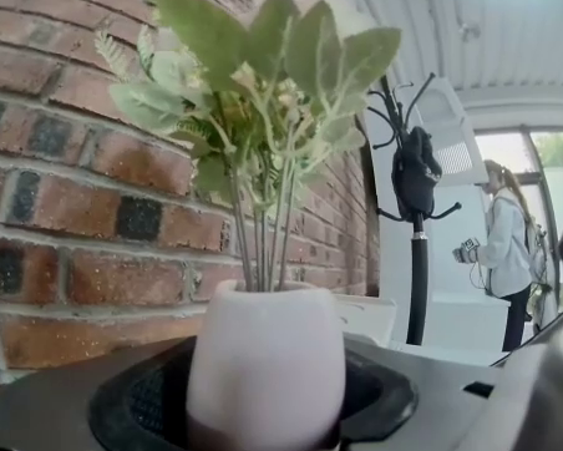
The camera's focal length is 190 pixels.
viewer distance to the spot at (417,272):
19.9 in
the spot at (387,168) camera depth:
35.8 in
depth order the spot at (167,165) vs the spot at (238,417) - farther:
The spot at (167,165)
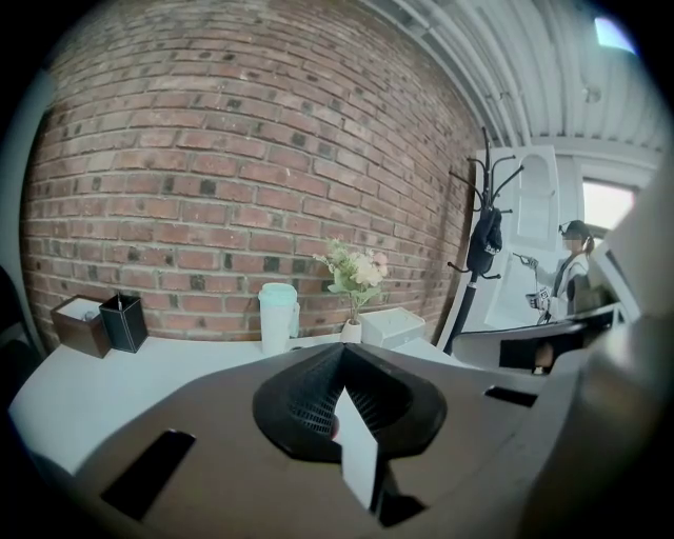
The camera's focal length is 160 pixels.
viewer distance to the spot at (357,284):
14.6 in
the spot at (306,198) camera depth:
16.4 in
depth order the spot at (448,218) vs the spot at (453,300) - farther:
The spot at (453,300)
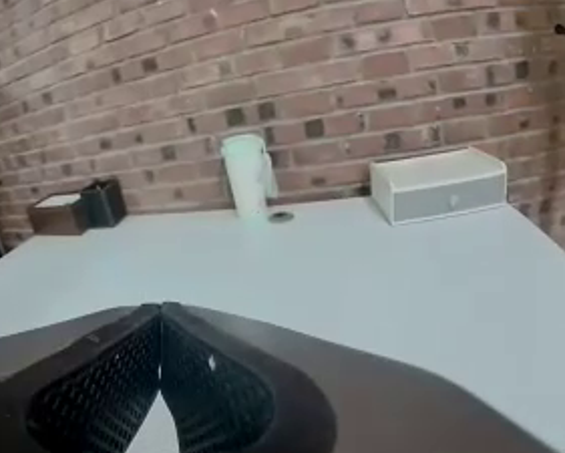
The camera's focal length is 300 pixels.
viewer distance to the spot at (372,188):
28.8 in
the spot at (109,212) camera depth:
28.7 in
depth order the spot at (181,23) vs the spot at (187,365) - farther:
The spot at (181,23)
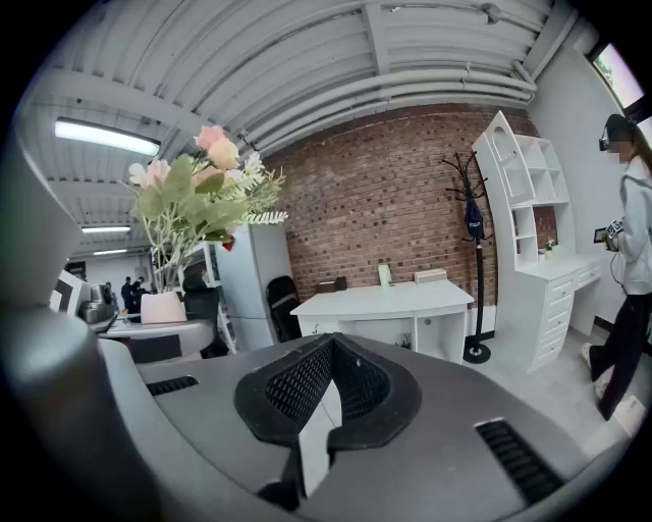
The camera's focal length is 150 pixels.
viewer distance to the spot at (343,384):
3.4 in
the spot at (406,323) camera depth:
48.0 in
